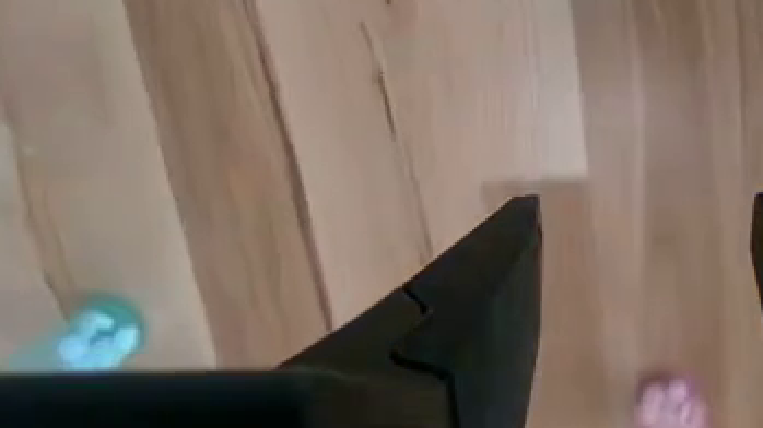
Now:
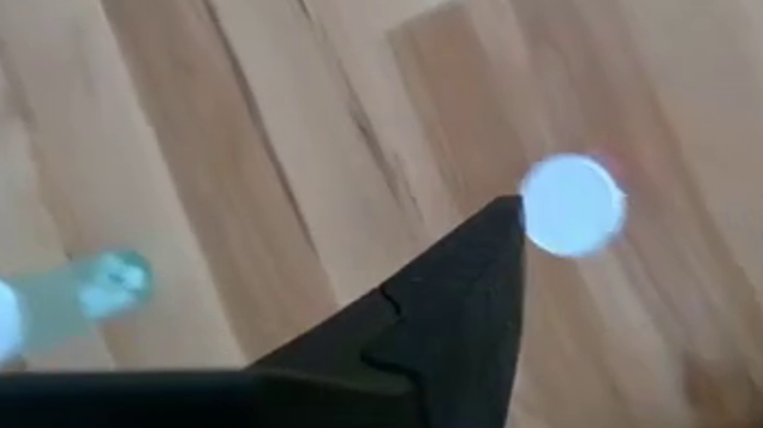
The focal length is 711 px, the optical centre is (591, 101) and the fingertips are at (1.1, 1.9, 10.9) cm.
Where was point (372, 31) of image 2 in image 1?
[470, 177]
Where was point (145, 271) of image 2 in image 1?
[138, 326]
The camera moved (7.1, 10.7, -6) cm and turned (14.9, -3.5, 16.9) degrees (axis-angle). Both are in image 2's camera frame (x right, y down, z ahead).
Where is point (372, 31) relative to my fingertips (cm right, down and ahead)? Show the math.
In image 1: (470, 177)
Lens distortion: small
Corrected for the turn = (470, 177) rotated by (-14.9, 3.5, -16.9) degrees = (564, 398)
Shift in y = 398 − 31 = 367 px
Pixels from centre = 398 − 101 = 297 px
Depth = (focal length × move down − pixels from centre × move ahead) ÷ shift = (711 × 10.7 − 297 × (-6)) ÷ 367 = (7607.7 − (-1782)) ÷ 367 = 9389.7 ÷ 367 = 25.6 cm
Right of the camera = (x − centre x) × depth ÷ focal length = (372 − 591) × 25.6 ÷ 711 = -7.9 cm
Down from the camera = (y − centre y) × depth ÷ focal length = (31 − 101) × 25.6 ÷ 711 = -2.5 cm
Offset = (right, down, depth) − fingertips = (-7.9, -2.5, 25.6) − (1.1, 1.9, 10.9) = (-9.0, -4.4, 14.7) cm
Between the fingers? no
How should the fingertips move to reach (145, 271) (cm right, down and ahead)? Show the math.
In image 1: (138, 326)
Lens distortion: small
Corrected for the turn = (138, 326) rotated by (-14.9, 3.5, -16.9) degrees = (255, 676)
Shift in y = 676 − 271 = 405 px
Pixels from centre = 676 − 101 = 575 px
Depth = (focal length × move down − pixels from centre × move ahead) ÷ shift = (711 × 10.7 − 575 × (-6)) ÷ 405 = (7607.7 − (-3450)) ÷ 405 = 11057.7 ÷ 405 = 27.3 cm
Right of the camera ≈ -17.3 cm
Down from the camera ≈ 6.7 cm
Offset = (right, down, depth) − fingertips = (-17.3, 6.7, 27.3) − (1.1, 1.9, 10.9) = (-18.4, 4.8, 16.4) cm
Between the fingers? no
